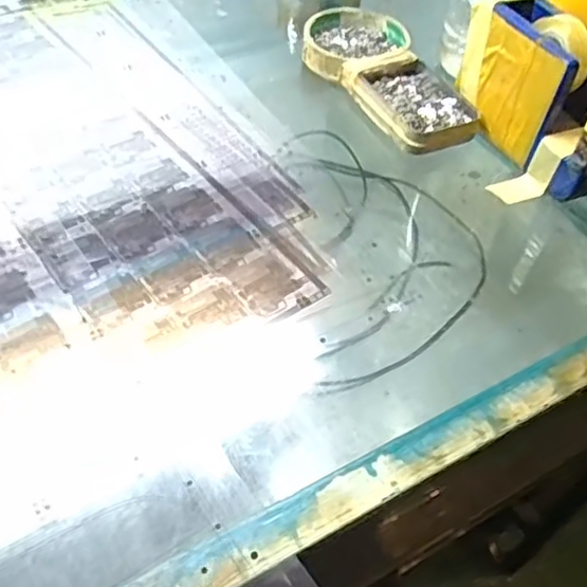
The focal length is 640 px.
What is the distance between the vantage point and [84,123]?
442mm

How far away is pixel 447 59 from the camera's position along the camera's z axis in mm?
524

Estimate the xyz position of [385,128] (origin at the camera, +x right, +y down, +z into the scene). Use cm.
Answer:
(6.6, -11.8, 46.0)

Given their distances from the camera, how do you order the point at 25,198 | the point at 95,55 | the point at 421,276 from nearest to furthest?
1. the point at 25,198
2. the point at 95,55
3. the point at 421,276

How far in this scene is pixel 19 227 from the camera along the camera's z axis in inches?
14.55

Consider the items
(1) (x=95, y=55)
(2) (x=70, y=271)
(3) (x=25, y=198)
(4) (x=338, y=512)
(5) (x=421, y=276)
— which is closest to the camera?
(4) (x=338, y=512)

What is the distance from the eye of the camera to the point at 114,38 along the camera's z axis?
52.1 centimetres

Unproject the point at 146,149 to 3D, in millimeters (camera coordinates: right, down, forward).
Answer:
(-98, -96, 426)

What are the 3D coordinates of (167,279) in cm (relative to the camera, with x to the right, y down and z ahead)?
(-6.9, -0.8, 35.2)

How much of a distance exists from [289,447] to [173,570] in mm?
207

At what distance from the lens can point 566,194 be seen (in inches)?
16.28

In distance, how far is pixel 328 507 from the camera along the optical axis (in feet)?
0.923

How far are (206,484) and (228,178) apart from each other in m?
0.210

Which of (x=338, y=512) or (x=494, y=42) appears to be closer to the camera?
(x=338, y=512)

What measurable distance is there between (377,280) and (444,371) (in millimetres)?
116

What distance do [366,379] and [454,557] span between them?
2.482 feet

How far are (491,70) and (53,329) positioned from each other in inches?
13.06

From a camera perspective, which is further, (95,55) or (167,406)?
(95,55)

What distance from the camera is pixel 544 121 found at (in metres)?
0.416

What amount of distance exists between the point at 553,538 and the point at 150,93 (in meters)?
0.988

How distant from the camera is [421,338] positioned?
1.824 ft

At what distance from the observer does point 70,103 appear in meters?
0.456

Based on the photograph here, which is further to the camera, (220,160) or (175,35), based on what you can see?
(175,35)
